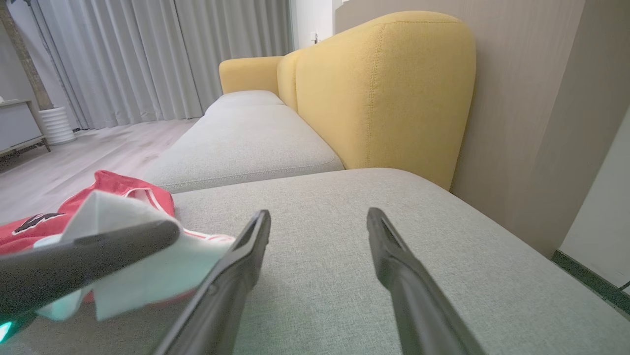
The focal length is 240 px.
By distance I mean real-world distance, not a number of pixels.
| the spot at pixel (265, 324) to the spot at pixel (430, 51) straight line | 62.1 cm |
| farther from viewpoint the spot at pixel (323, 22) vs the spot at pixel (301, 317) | The spot at pixel (323, 22) |
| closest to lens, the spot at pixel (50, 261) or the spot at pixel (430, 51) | The spot at pixel (50, 261) |
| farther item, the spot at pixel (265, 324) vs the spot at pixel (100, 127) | The spot at pixel (100, 127) |
